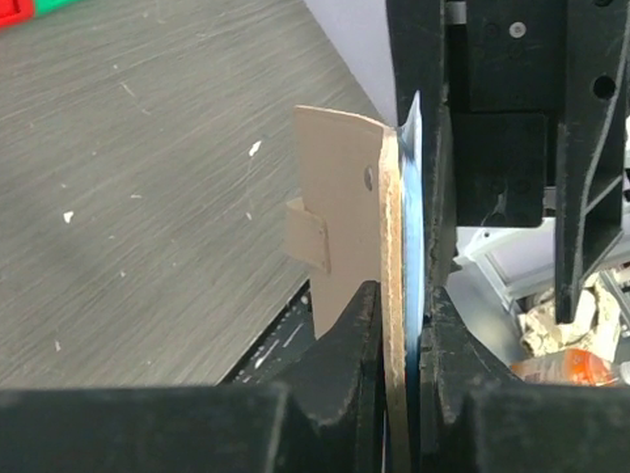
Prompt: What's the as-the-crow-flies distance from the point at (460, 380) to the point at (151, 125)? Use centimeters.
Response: 55.0 cm.

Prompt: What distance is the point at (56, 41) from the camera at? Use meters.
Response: 0.547 m.

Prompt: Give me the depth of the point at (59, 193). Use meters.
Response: 0.499 m.

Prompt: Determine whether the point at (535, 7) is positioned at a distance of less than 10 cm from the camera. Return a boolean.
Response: False

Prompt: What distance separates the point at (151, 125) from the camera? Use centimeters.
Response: 58.3 cm.

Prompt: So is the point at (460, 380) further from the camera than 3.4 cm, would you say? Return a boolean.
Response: True

